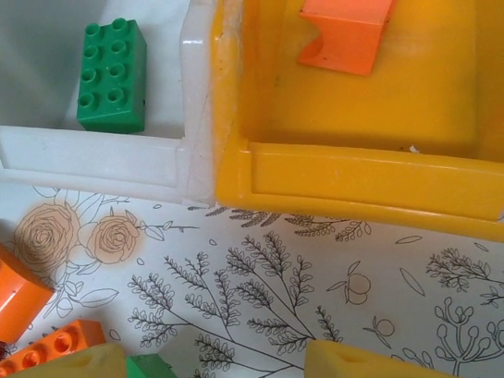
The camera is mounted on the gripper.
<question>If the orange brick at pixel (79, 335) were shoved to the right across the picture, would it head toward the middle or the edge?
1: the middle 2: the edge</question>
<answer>1</answer>
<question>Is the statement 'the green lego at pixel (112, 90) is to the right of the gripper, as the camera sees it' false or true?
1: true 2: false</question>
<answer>2</answer>
